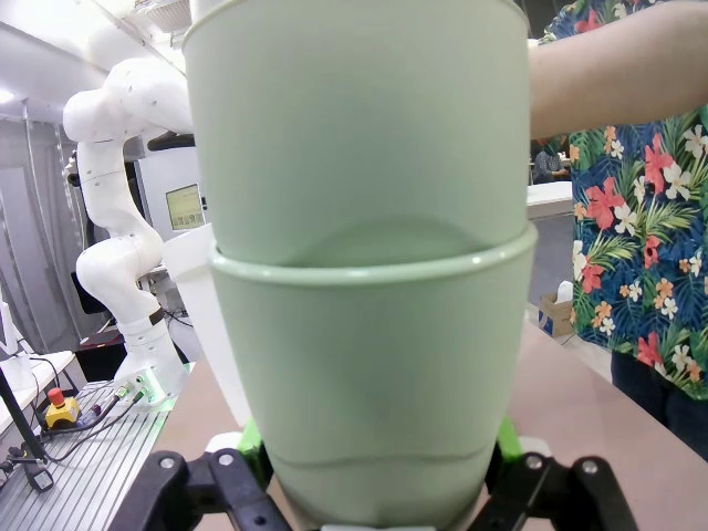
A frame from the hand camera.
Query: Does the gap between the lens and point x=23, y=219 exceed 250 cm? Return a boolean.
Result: True
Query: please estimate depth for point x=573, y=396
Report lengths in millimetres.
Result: ~421 mm.
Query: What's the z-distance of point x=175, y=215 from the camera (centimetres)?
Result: ~331.4 cm.
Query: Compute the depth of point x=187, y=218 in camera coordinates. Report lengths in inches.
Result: ~127.1 in.
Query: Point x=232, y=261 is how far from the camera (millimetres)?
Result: ~72 mm.
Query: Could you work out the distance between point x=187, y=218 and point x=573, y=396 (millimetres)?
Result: ~3370 mm.
